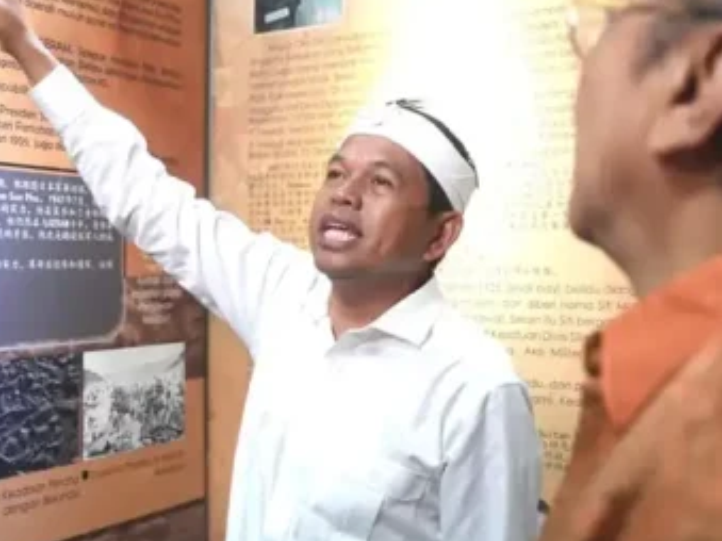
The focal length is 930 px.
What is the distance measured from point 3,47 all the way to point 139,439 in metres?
0.89

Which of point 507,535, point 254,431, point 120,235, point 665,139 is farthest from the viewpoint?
point 120,235

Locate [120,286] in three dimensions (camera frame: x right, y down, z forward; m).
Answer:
(-0.51, 0.03, 1.94)

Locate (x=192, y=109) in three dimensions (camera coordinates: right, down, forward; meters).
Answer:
(-0.40, -0.38, 2.14)

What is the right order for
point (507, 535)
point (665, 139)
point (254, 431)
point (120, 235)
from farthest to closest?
point (120, 235), point (254, 431), point (507, 535), point (665, 139)

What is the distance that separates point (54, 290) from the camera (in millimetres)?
1777

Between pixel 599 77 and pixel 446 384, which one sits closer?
pixel 599 77

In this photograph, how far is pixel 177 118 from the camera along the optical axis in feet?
6.86

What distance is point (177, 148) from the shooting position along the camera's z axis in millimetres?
2086

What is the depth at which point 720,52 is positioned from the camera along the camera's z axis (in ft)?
2.06

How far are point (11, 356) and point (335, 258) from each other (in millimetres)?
648

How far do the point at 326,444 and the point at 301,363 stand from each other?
165 mm

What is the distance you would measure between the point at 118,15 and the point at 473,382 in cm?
108

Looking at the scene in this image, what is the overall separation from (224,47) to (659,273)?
5.42 feet

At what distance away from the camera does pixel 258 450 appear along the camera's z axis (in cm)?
159

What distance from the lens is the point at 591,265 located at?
1.82m

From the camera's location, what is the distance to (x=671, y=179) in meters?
0.66

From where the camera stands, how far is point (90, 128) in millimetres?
1537

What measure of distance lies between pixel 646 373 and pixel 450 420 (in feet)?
2.79

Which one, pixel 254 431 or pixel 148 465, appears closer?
pixel 254 431

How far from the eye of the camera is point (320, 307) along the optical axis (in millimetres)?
1686

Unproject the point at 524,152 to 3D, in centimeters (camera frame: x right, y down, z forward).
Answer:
(32, -24, 186)

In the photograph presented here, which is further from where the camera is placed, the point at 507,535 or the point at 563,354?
the point at 563,354
